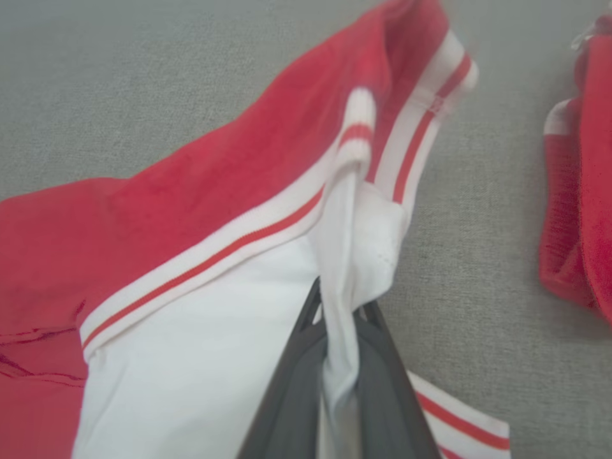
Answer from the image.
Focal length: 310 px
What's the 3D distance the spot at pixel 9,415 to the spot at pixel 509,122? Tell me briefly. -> Close to 27.7 centimetres.
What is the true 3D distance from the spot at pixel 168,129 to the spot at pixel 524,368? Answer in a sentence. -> They're about 22.2 centimetres apart.
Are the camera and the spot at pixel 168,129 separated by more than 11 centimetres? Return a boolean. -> True
